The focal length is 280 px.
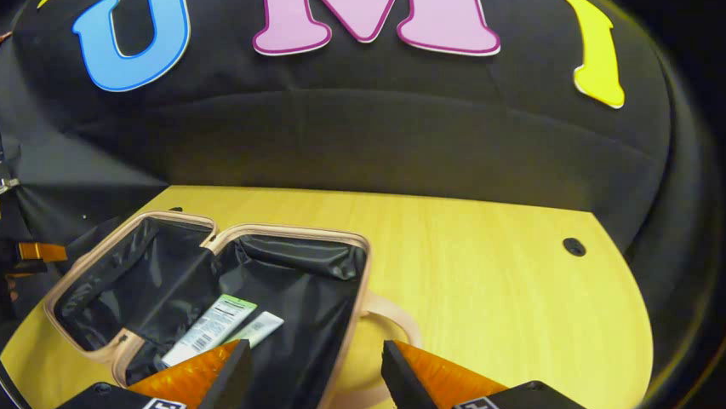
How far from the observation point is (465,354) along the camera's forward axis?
0.850 feet

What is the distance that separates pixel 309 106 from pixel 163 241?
0.338 meters

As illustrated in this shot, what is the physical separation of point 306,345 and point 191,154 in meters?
0.487

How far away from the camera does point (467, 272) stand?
1.258 feet

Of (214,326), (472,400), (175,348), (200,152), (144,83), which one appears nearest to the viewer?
(472,400)

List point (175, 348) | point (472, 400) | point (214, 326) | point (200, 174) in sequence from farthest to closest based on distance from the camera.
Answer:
1. point (200, 174)
2. point (214, 326)
3. point (175, 348)
4. point (472, 400)

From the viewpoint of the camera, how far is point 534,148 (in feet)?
1.388

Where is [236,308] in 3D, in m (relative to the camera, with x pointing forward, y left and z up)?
(0.298, 0.158, -0.150)

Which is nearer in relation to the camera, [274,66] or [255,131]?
[274,66]

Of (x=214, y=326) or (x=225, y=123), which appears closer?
(x=214, y=326)

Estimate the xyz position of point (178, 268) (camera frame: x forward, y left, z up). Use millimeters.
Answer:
(280, 232, -90)

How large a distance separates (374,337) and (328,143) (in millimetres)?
353

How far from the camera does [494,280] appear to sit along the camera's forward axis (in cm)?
36.5

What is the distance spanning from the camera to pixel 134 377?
15.6 centimetres

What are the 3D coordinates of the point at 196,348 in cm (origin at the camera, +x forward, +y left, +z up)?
(22.4, 18.1, -18.3)

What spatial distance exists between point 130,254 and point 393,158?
0.489 m

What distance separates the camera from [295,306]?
1.032 feet

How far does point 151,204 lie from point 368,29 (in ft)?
2.113

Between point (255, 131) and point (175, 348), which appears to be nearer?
point (175, 348)

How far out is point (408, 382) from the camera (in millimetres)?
93

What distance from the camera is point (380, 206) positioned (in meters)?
0.539

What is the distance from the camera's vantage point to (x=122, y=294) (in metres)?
0.250

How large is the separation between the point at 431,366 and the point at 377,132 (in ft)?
1.322
